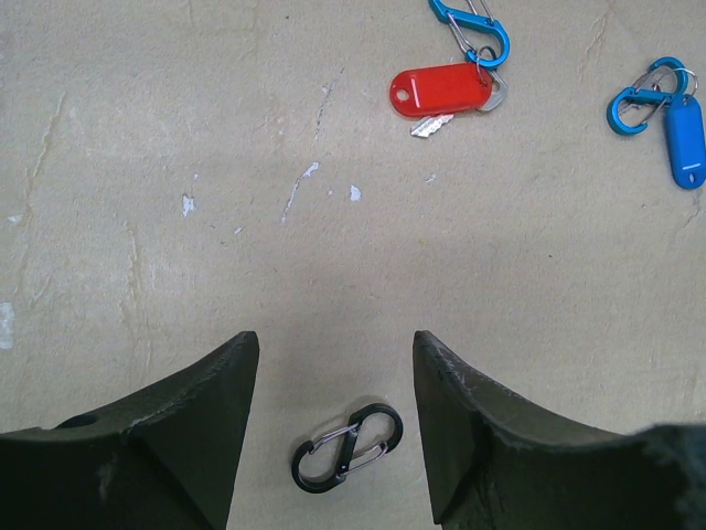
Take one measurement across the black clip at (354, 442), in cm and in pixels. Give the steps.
Physical size ≈ 5.1 cm
Endpoints: (294, 479), (399, 416)
Size in the image = √((399 − 294)² + (479 − 416)²) = 122 px
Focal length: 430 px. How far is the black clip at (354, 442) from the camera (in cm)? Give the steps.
Distance from the camera = focal length × physical size ÷ size in the image = 430 × 5.1 ÷ 122 = 18.0 cm
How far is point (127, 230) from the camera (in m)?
0.173
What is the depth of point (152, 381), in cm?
17.3
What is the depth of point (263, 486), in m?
0.179
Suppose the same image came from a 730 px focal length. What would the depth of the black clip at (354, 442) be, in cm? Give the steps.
Distance from the camera = focal length × physical size ÷ size in the image = 730 × 5.1 ÷ 122 = 30.5 cm
